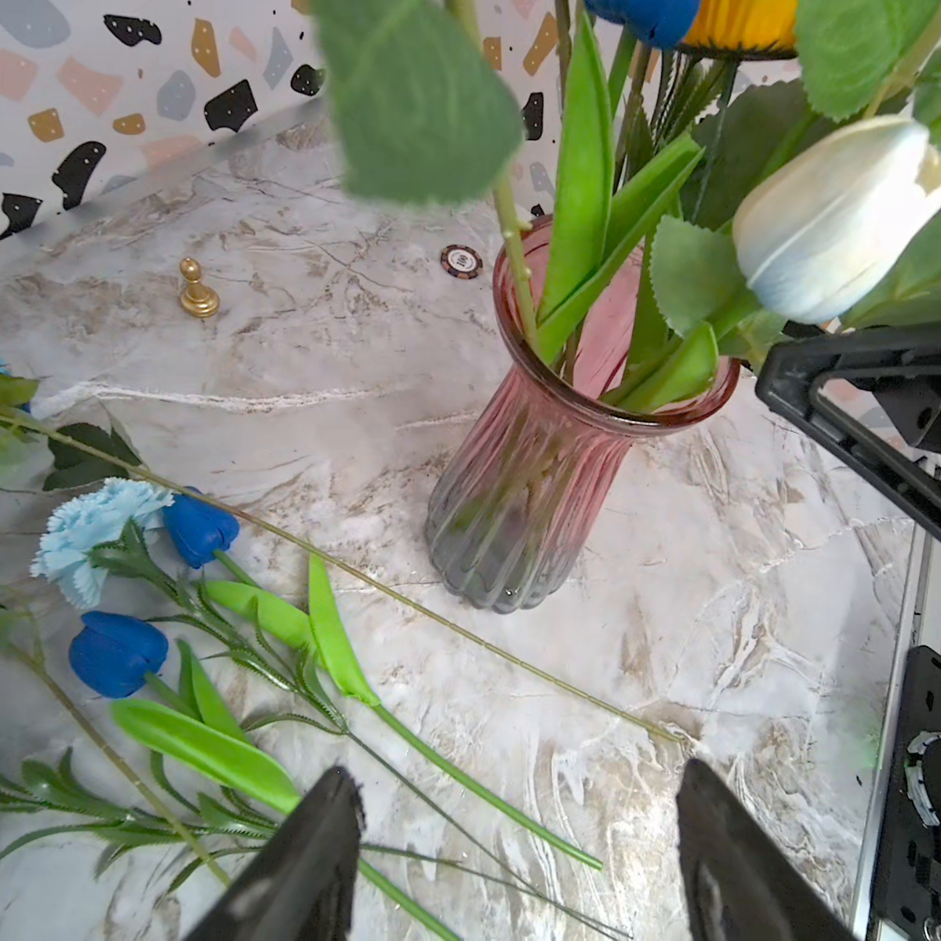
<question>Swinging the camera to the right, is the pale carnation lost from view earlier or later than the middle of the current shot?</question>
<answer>Earlier.</answer>
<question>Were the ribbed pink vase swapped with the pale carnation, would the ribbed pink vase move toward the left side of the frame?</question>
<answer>Yes.</answer>
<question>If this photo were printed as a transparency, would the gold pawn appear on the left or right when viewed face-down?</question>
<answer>Right.</answer>
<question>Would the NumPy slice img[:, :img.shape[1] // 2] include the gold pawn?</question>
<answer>Yes.</answer>
